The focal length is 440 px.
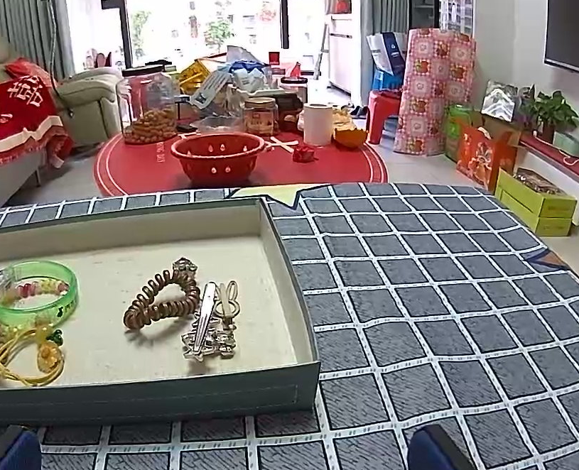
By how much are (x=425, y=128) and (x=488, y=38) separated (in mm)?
745

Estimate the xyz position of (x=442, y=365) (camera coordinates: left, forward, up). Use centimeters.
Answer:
(-9.9, 25.6, -7.8)

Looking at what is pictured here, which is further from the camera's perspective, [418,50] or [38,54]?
[38,54]

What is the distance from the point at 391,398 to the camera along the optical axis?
0.233 metres

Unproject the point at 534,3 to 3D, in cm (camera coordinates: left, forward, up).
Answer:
(-146.1, 199.7, 139.5)

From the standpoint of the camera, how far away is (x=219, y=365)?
248 mm

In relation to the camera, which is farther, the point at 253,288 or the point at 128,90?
the point at 128,90

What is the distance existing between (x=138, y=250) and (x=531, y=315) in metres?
0.333

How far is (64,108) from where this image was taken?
7.072 ft

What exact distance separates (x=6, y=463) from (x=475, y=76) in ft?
9.367

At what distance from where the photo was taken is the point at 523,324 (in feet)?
0.974

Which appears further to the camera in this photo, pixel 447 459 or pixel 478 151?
pixel 478 151

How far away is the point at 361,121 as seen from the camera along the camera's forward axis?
10.817ft

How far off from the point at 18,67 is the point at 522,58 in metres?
3.015

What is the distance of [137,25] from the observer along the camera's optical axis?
4.082m

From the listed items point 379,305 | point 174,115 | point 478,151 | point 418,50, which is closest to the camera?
point 379,305

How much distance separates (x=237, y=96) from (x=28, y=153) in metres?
1.088

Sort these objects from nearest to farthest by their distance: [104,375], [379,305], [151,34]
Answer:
[104,375], [379,305], [151,34]

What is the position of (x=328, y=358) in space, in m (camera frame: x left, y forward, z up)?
(-0.025, 0.261, -0.075)

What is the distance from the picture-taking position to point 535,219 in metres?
1.679

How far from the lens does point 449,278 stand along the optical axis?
0.348 metres

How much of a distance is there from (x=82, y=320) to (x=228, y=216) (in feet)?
0.524

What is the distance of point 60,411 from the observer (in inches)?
7.52
